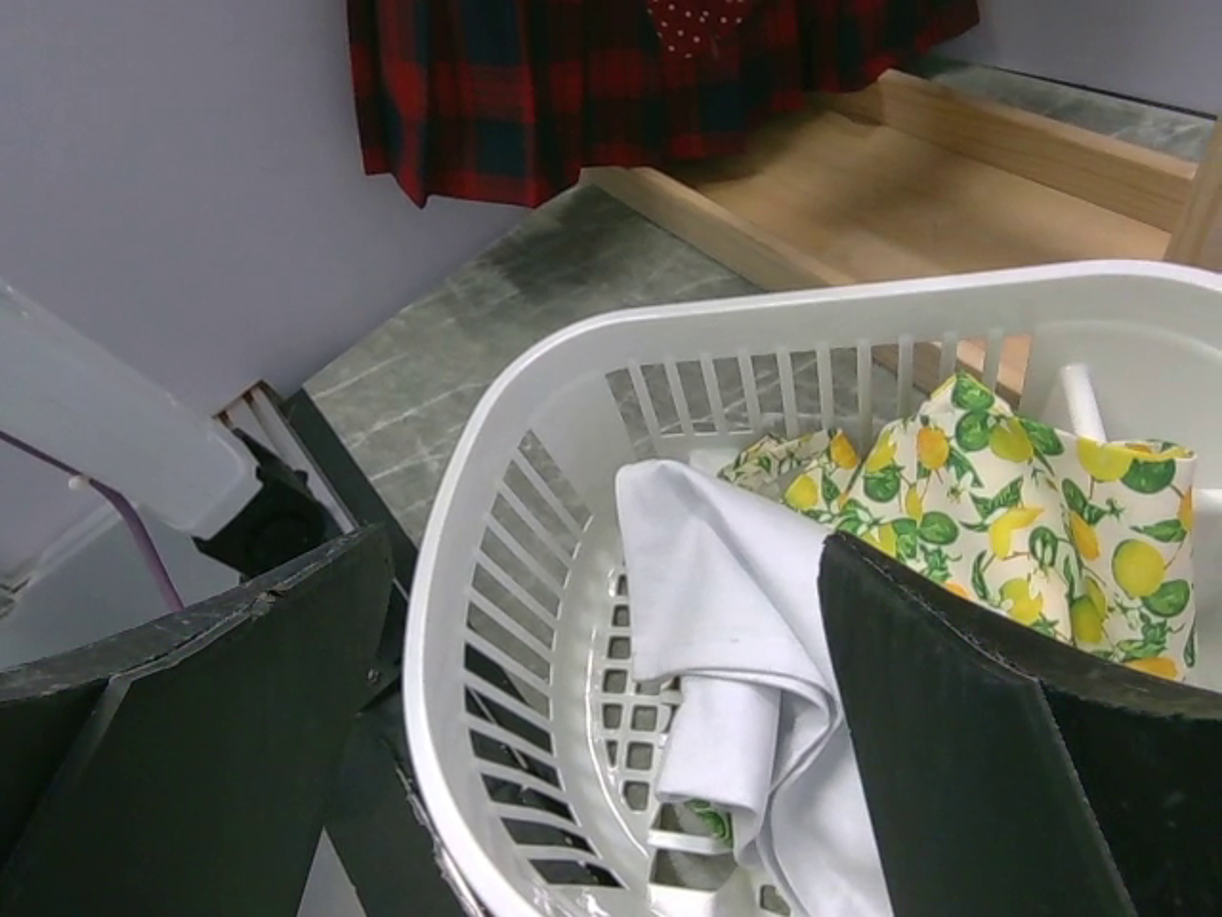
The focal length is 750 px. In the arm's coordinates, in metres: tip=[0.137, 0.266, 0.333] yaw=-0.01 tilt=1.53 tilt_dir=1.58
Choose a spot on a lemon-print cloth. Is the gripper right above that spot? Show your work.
Lemon-print cloth: pixel (1012, 516)
Spot straight below the gripper: (793, 832)
Offset right in the picture ≈ 0.126 m
Offset up in the picture ≈ 0.114 m
Picture right, in the arm's axes = (cos(yaw), sin(yaw)) = (cos(-0.01), sin(-0.01)) = (1.000, -0.010)
Picture up, in the arm's axes = (-sin(yaw), cos(yaw)) = (0.010, 1.000)
Move = offset right × picture right + offset up × picture up = 0.126 × (1.000, -0.010) + 0.114 × (0.010, 1.000) = (0.127, 0.113) m
Goal = tip + move = (0.137, 0.266) + (0.127, 0.113) = (0.264, 0.379) m
Length of the move = √(0.127² + 0.113²) = 0.170 m
Lined up (within 0.02 m)? 0.170 ≥ 0.02, so no
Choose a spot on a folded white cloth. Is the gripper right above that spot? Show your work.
Folded white cloth: pixel (736, 631)
Spot straight below the gripper: (793, 832)
Offset right in the picture ≈ -0.010 m
Offset up in the picture ≈ 0.078 m
Picture right, in the arm's axes = (cos(yaw), sin(yaw)) = (cos(-0.01), sin(-0.01)) = (1.000, -0.010)
Picture up, in the arm's axes = (-sin(yaw), cos(yaw)) = (0.010, 1.000)
Move = offset right × picture right + offset up × picture up = -0.010 × (1.000, -0.010) + 0.078 × (0.010, 1.000) = (-0.009, 0.078) m
Goal = tip + move = (0.137, 0.266) + (-0.009, 0.078) = (0.128, 0.344) m
Length of the move = √((-0.009)² + 0.078²) = 0.079 m
Lined up (within 0.02 m)? 0.079 ≥ 0.02, so no
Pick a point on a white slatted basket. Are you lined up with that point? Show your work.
White slatted basket: pixel (573, 363)
Spot straight below the gripper: (793, 832)
Offset right in the picture ≈ -0.084 m
Offset up in the picture ≈ 0.234 m
Picture right, in the arm's axes = (cos(yaw), sin(yaw)) = (cos(-0.01), sin(-0.01)) = (1.000, -0.010)
Picture up, in the arm's axes = (-sin(yaw), cos(yaw)) = (0.010, 1.000)
Move = offset right × picture right + offset up × picture up = -0.084 × (1.000, -0.010) + 0.234 × (0.010, 1.000) = (-0.082, 0.235) m
Goal = tip + move = (0.137, 0.266) + (-0.082, 0.235) = (0.055, 0.501) m
Length of the move = √((-0.082)² + 0.235²) = 0.249 m
Lined up (within 0.02 m)? 0.249 ≥ 0.02, so no
